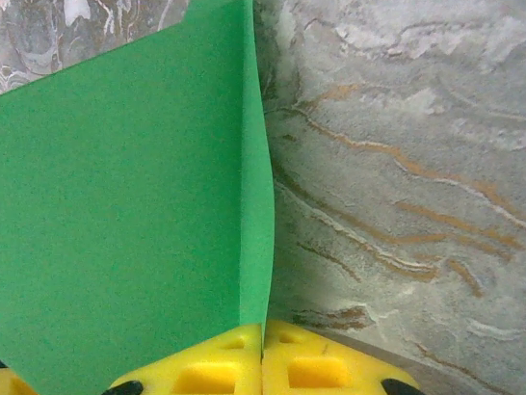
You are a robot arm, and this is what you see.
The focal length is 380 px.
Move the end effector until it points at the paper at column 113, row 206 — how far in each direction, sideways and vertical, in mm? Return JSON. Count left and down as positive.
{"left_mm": 33, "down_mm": -35}

